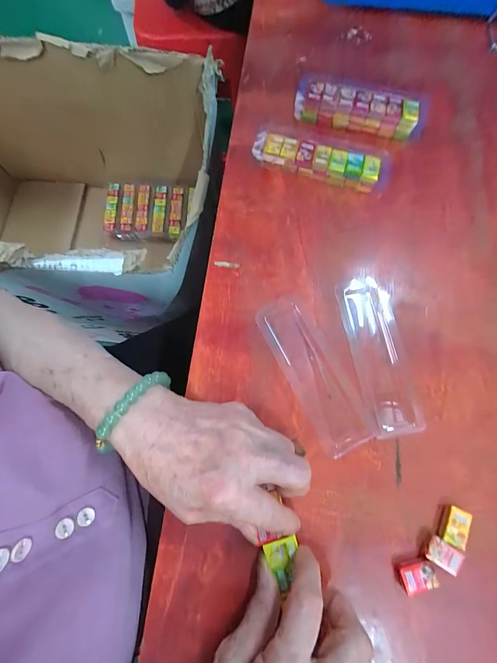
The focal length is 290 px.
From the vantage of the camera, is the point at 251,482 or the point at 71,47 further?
the point at 71,47

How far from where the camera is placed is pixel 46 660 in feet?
0.554

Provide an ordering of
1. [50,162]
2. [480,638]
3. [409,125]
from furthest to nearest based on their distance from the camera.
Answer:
[50,162], [409,125], [480,638]

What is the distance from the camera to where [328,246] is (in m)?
0.288

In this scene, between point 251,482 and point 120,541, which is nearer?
point 251,482

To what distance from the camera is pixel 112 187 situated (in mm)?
701

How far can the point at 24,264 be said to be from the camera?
34.5cm

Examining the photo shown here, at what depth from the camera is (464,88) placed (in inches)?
13.89

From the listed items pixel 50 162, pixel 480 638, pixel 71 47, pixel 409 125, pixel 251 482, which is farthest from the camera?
pixel 50 162

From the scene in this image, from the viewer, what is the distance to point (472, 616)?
20.8 centimetres

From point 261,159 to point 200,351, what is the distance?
0.686ft

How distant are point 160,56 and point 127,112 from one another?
0.149 meters

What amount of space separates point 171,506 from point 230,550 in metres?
0.071

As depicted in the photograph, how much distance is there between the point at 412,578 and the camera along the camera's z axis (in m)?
0.211

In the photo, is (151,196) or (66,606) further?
(151,196)

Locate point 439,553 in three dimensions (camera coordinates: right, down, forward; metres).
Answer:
(0.141, 0.164, 0.215)

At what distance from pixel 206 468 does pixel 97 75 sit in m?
0.641

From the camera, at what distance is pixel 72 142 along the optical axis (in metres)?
0.629

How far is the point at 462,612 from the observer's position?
209mm

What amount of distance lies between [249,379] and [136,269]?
199mm

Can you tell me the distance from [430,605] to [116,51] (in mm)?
738

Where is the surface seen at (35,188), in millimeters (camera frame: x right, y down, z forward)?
(-527, -354, 722)

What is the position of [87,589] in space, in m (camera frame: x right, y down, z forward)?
(-0.112, 0.179, 0.202)
